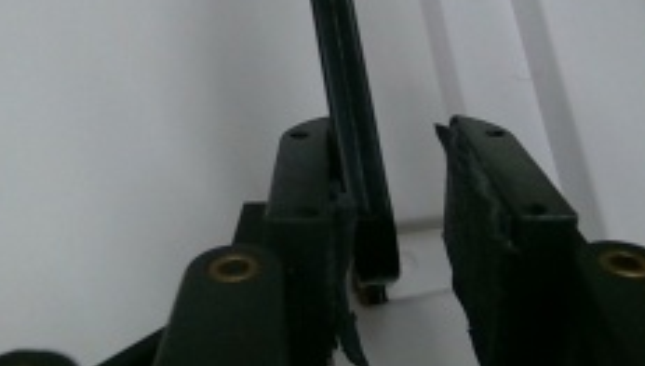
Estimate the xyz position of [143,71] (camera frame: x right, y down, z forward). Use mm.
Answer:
(-48, -30, 162)

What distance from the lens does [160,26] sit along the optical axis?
6.52 inches

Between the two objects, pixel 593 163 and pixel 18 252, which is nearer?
pixel 18 252

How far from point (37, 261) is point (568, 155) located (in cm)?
14.6

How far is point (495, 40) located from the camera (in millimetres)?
184

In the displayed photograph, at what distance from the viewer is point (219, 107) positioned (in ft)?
0.536

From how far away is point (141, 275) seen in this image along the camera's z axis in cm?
14.3

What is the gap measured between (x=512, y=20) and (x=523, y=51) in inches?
0.43

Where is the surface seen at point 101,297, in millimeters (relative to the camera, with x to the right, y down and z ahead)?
(-49, 25, 139)

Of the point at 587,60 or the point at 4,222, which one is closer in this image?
the point at 4,222

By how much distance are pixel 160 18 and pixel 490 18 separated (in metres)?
0.100

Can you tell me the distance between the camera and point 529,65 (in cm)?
18.5

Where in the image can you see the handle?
[328, 1]

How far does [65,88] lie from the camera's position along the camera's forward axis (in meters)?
0.156

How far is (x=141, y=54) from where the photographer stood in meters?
0.163

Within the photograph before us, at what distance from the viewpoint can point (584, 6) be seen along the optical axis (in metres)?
0.188
